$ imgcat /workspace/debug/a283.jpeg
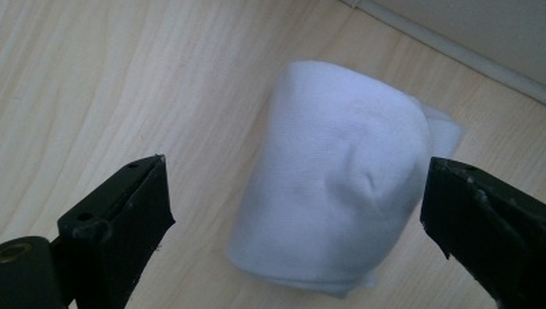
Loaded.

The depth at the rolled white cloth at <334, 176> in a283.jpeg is 10.7 cm.
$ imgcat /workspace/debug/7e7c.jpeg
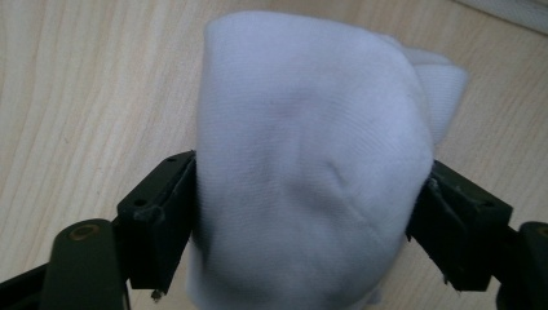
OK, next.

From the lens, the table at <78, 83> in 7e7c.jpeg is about 12.2 cm away.
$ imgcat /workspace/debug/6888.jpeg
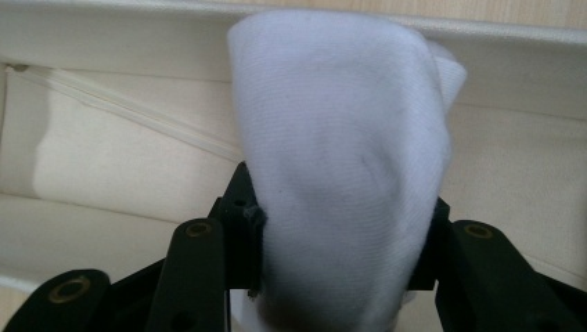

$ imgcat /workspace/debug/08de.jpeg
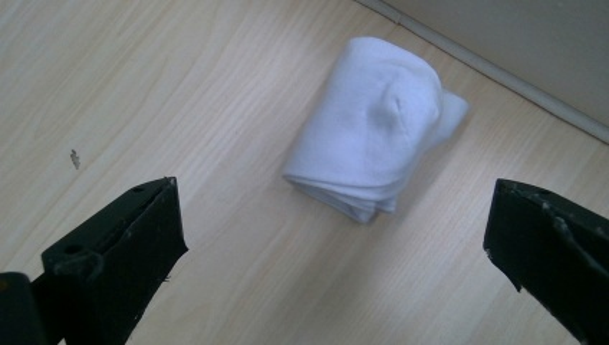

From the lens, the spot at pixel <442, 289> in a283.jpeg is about 14.7 cm away.
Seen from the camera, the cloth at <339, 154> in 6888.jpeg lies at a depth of 7.5 cm.
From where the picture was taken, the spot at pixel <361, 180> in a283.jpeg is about 10.1 cm away.
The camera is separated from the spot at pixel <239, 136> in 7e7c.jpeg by 7.8 cm.
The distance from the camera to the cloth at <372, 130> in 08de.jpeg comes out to 16.1 cm.
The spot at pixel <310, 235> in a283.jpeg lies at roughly 11.3 cm from the camera.
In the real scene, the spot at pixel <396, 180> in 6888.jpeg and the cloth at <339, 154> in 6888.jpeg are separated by 1.5 cm, point to point.
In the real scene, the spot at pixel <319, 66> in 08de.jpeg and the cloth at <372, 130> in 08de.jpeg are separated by 8.0 cm, point to point.
